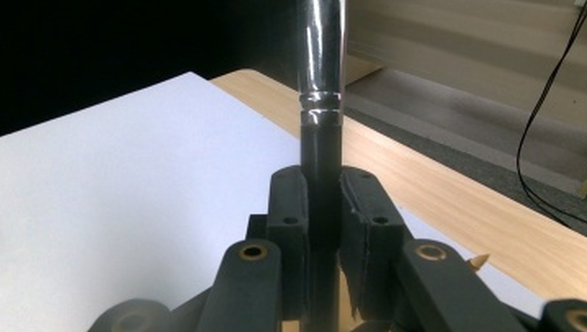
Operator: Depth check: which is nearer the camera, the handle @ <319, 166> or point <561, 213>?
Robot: the handle @ <319, 166>
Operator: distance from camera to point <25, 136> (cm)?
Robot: ~42.2 cm
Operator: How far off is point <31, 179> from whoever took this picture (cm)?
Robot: ~35.5 cm
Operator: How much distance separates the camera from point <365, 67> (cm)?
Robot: ~198.3 cm
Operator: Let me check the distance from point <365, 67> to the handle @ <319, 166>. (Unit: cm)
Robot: ~201.1 cm
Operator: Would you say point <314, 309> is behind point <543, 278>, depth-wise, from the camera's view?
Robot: no
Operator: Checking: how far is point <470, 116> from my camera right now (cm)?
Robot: ~164.9 cm
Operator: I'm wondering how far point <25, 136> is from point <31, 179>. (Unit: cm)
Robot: ~10.1 cm
